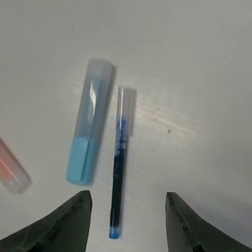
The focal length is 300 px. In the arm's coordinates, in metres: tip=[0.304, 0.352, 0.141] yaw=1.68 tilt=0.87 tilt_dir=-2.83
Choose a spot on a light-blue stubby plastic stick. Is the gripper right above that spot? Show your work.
Light-blue stubby plastic stick: at (88, 128)
Spot straight below the gripper: (166, 179)
Offset right in the image ≈ -0.072 m
Offset up in the image ≈ 0.045 m
Image right, in the arm's axes = (cos(yaw), sin(yaw)) = (cos(1.68), sin(1.68)) = (-0.109, 0.994)
Image up, in the arm's axes = (-sin(yaw), cos(yaw)) = (-0.994, -0.109)
Move = offset right × image right + offset up × image up = -0.072 × (-0.109, 0.994) + 0.045 × (-0.994, -0.109) = (-0.037, -0.076) m
Target = tip + move = (0.304, 0.352) + (-0.037, -0.076) = (0.267, 0.276) m
Distance to move = √((-0.037)² + (-0.076)²) = 0.085 m
Lined up (within 0.02 m)? 0.085 ≥ 0.02, so no
